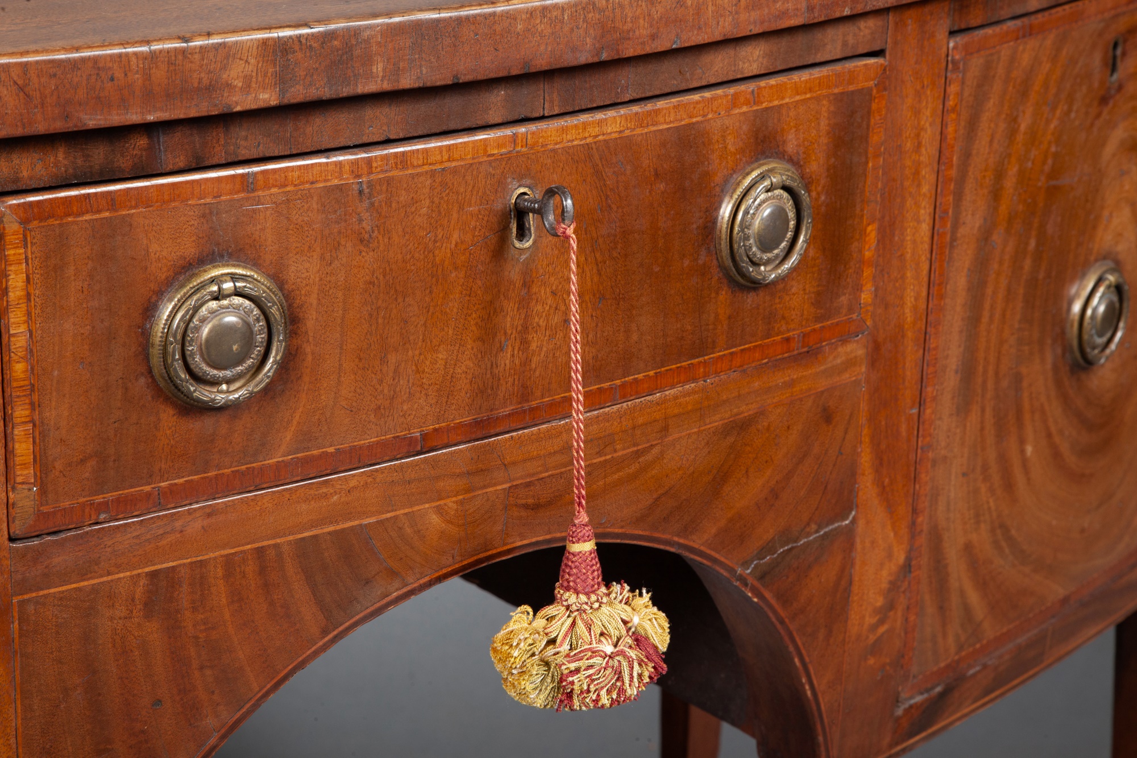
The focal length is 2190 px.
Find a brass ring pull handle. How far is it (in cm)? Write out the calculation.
Location: (218, 336)
Endpoints: (175, 397), (262, 274)
Apparent span = sqrt((262 - 175)^2 + (397 - 274)^2) = 151 px
Real span ≈ 5.5 cm
Depth = focal length * real span / apparent span = 2190 * 5.5 / 151 = 79.8 cm
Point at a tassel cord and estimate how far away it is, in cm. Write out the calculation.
Location: (576, 381)
Endpoints: (569, 224), (581, 522)
Apparent span = sqrt((581 - 569)^2 + (522 - 224)^2) = 298 px
Real span ≈ 12.1 cm
Depth = focal length * real span / apparent span = 2190 * 12.1 / 298 = 88.9 cm
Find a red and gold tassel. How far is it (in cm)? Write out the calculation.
Location: (582, 605)
Endpoints: (572, 227), (582, 708)
Apparent span = sqrt((582 - 572)^2 + (708 - 227)^2) = 481 px
Real span ≈ 19.9 cm
Depth = focal length * real span / apparent span = 2190 * 19.9 / 481 = 90.6 cm
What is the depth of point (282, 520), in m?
0.85
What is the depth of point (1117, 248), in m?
1.15
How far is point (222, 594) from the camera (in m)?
0.84
